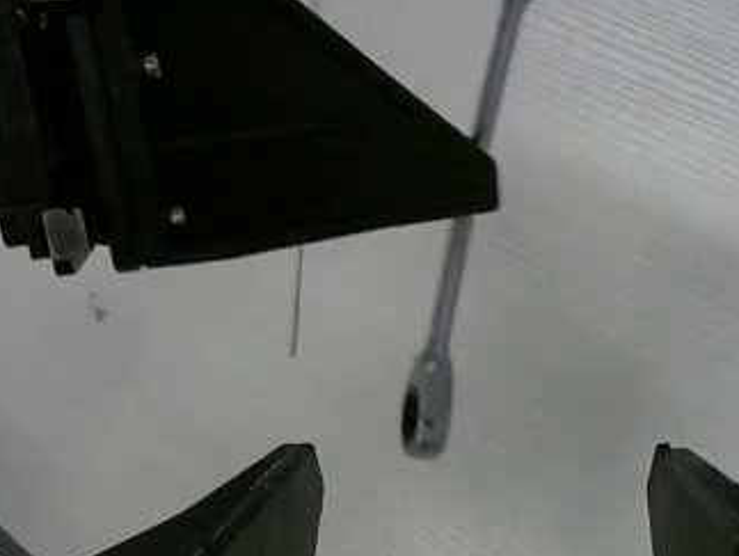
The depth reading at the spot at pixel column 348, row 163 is 7.9 inches.
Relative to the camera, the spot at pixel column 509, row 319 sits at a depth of 14.8 inches.
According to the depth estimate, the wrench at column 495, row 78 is 15.5 inches from the camera.
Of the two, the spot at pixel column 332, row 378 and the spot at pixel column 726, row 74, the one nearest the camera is the spot at pixel column 726, row 74.
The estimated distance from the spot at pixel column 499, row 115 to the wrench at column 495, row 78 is 0.6 inches.
